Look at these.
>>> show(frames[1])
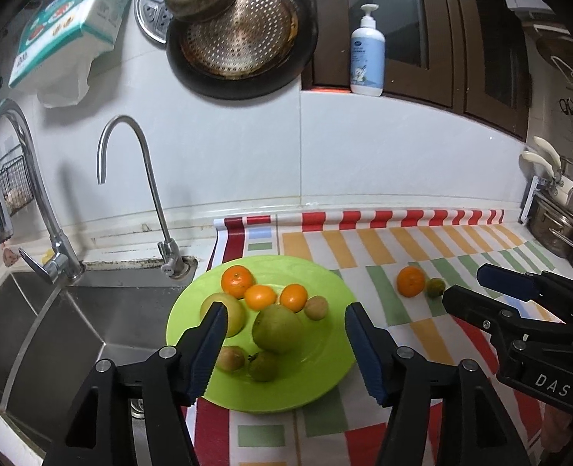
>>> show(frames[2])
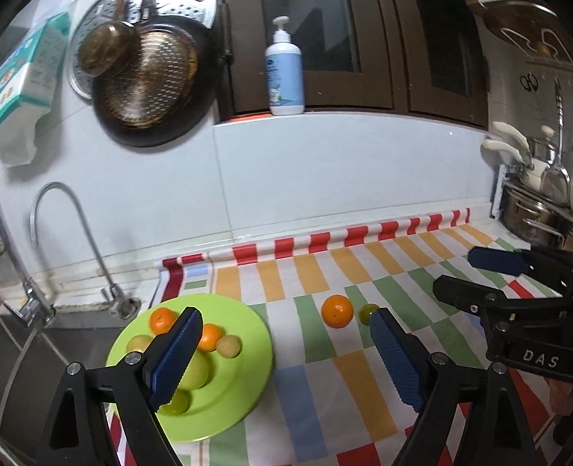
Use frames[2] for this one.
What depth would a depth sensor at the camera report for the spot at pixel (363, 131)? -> It's 38.1 cm away.
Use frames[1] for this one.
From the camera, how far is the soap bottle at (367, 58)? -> I'd say 30.4 cm.
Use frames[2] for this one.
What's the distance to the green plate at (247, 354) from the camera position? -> It's roughly 23.7 cm from the lens.
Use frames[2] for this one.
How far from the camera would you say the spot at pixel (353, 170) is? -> The depth is 41.1 cm.
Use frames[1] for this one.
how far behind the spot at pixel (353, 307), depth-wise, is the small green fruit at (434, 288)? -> The small green fruit at (434, 288) sits 16.5 cm further back.
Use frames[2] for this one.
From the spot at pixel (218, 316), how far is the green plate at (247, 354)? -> My estimate is 7.9 cm.
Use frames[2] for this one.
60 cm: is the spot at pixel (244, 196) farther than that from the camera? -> no
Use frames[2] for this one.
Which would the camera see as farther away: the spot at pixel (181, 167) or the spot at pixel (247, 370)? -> The spot at pixel (181, 167), I'd say.
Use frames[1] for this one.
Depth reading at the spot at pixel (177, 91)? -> The spot at pixel (177, 91) sits about 30.3 cm away.
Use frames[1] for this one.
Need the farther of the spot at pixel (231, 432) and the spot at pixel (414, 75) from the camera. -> The spot at pixel (414, 75).
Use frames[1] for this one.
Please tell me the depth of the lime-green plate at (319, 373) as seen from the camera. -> Close to 19.0 cm.
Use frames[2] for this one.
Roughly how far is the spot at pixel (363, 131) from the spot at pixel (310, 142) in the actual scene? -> It's about 10.2 cm.
